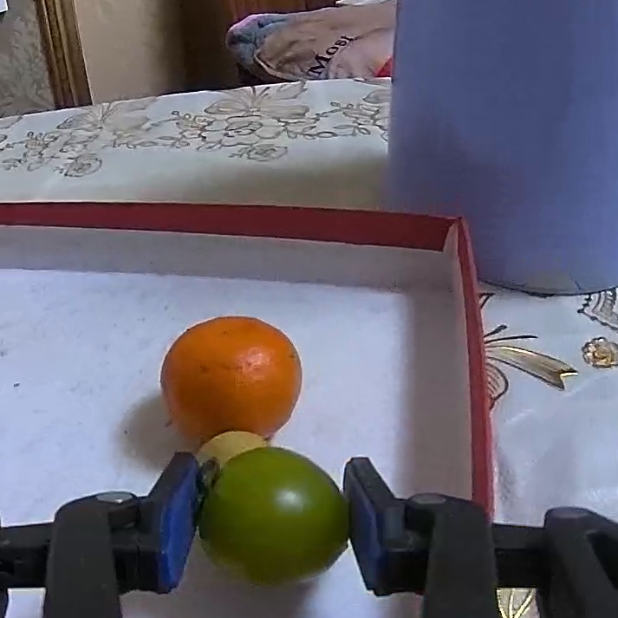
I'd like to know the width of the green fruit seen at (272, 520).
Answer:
3.0cm
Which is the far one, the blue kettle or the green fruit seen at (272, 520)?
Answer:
The blue kettle
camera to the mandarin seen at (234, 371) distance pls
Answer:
18.8cm
